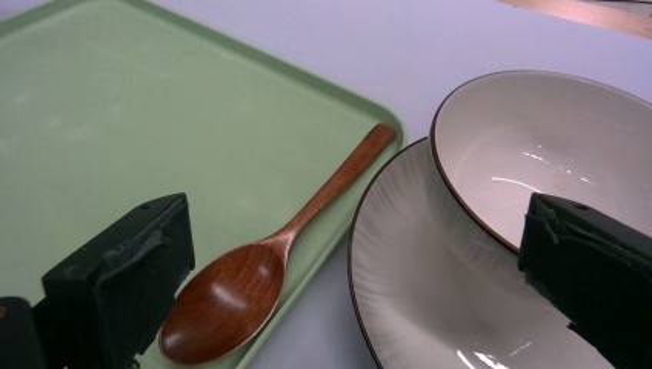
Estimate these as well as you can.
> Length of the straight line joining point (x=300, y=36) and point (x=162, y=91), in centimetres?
~13.6 centimetres.
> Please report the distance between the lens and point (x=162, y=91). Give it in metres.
~0.267 metres.
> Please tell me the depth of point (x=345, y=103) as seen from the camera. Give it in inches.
~10.0 inches.
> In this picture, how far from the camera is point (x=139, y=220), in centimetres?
~7.3 centimetres.
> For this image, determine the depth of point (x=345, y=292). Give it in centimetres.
~17.7 centimetres.
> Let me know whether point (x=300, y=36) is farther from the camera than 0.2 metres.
Yep.
